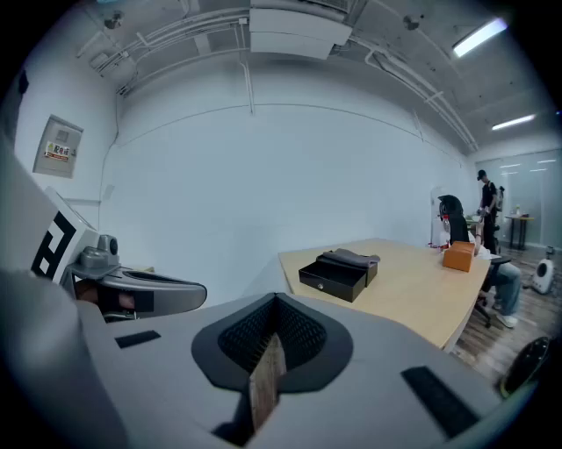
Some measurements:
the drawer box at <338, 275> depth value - 51.6 centimetres.
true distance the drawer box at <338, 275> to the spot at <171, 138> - 167.1 centimetres.
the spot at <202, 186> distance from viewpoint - 96.4 centimetres.
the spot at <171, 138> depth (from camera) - 89.0 centimetres.
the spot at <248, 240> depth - 103.2 centimetres.
